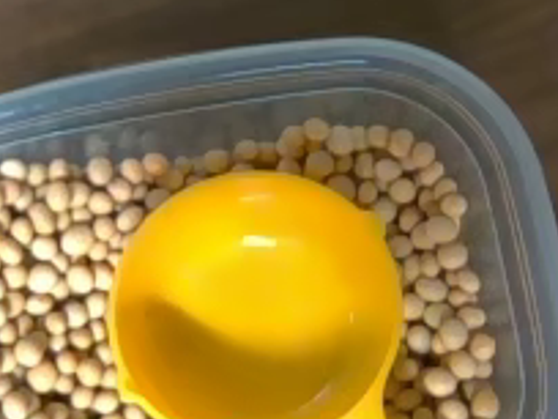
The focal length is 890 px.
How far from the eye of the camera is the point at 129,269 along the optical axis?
20.8 cm

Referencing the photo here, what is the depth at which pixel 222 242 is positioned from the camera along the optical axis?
0.216 m

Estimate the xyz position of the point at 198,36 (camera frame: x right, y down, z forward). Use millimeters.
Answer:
(-26, -53, 283)

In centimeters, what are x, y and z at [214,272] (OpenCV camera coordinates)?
(-1.6, 1.5, 21.6)

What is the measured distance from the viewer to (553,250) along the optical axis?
0.663 ft

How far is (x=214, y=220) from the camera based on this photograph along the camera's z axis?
0.214 meters

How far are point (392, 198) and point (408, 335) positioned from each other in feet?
0.108

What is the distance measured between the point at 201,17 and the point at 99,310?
0.110 metres

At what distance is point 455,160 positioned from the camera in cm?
21.8

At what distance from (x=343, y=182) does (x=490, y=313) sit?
4.6cm

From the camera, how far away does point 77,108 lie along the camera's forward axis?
203mm

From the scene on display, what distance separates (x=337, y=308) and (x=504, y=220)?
4.0 centimetres

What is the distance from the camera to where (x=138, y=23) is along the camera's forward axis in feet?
0.928

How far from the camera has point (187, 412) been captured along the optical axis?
0.646ft

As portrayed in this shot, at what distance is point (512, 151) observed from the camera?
0.205m

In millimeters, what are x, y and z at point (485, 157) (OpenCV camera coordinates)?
(44, -11, 210)

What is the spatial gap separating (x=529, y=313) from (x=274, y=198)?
0.060 m

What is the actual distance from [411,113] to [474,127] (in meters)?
0.015
